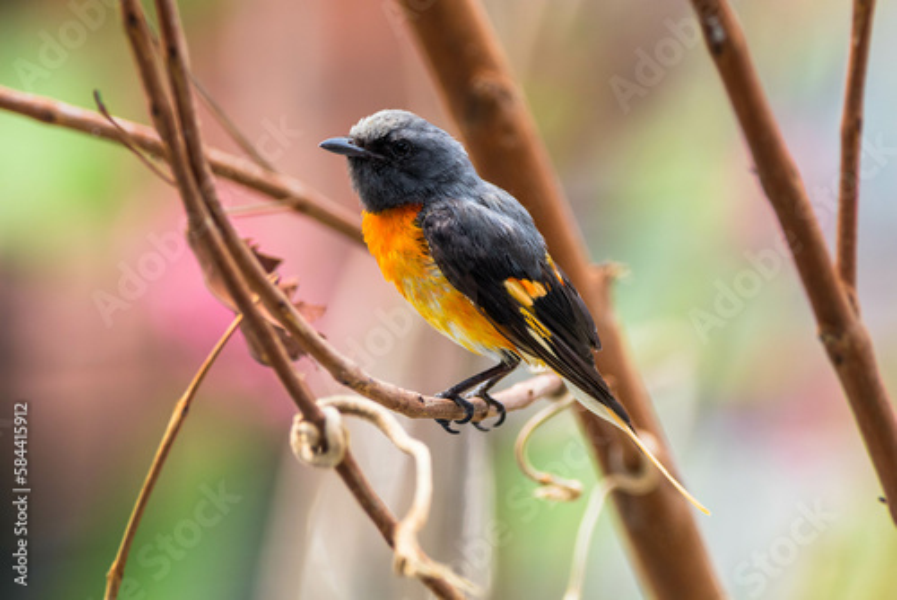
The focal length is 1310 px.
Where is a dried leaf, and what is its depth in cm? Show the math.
Position in the image: (280, 282)
Opposite edges: (189, 236), (302, 352)
Apparent size = sqrt((302 - 189)^2 + (352 - 236)^2) = 162 px
Physical size ≈ 4.1 cm
Distance = focal length * physical size / apparent size = 1310 * 4.1 / 162 = 33.2 cm
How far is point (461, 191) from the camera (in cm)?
38.0
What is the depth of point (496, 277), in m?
0.375
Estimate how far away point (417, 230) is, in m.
0.389
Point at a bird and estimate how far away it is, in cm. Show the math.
Position in the image: (474, 264)
Opposite edges: (356, 124), (700, 509)
Apparent size = sqrt((700 - 356)^2 + (509 - 124)^2) = 516 px
Physical size ≈ 14.9 cm
Distance = focal length * physical size / apparent size = 1310 * 14.9 / 516 = 37.8 cm
